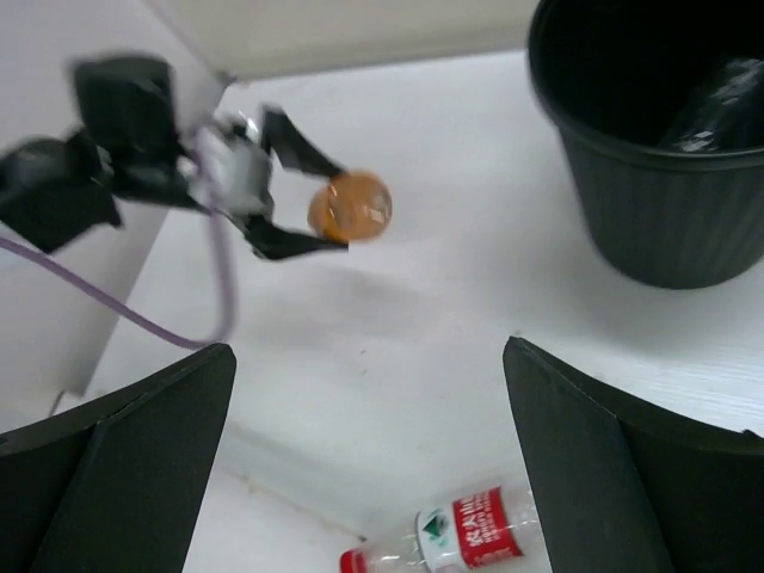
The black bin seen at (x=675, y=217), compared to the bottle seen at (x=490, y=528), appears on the right side in the image.
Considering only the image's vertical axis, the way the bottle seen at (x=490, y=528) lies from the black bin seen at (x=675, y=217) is down.
